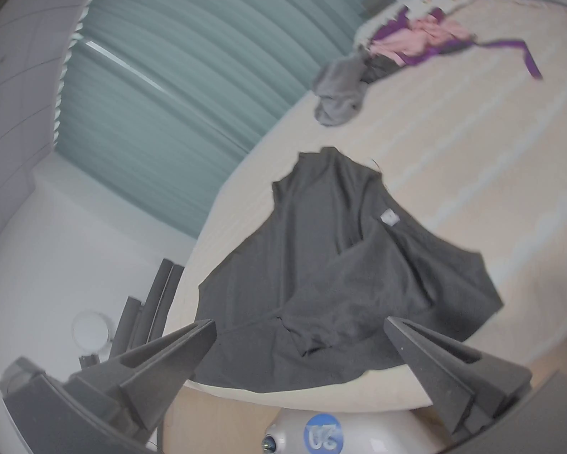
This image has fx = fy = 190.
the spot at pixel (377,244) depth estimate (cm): 16
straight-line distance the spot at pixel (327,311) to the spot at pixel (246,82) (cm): 173
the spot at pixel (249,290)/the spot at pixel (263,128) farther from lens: spot at pixel (263,128)
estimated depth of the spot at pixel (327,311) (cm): 18
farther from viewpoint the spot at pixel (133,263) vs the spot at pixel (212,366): spot at pixel (133,263)
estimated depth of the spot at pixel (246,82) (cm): 129
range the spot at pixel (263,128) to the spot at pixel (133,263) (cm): 219
